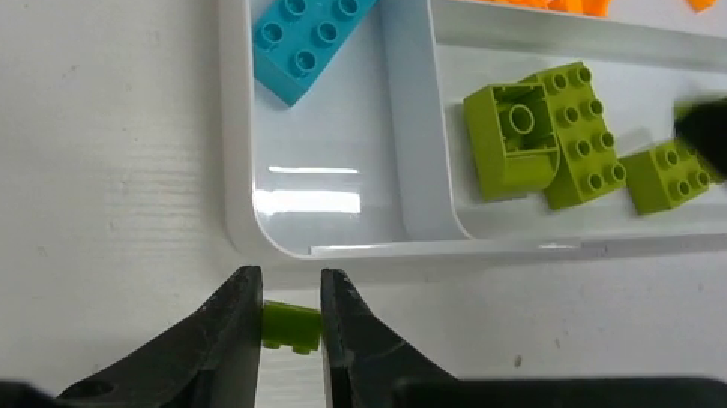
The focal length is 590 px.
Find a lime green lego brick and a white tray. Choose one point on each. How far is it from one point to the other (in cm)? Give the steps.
Lime green lego brick: pixel (669, 177), depth ~ 28.6 cm
White tray: pixel (358, 171), depth ~ 24.8 cm
Gap in the image plane ~ 15.5 cm
Depth gap = 28.6 - 24.8 = 3.8 cm
Straight-line distance = sqrt(gap in the image plane**2 + depth gap**2) = sqrt(15.5**2 + 3.8**2) = 16.0 cm
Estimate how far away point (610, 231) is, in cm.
29.2
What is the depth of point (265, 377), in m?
0.223
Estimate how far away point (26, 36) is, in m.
0.210
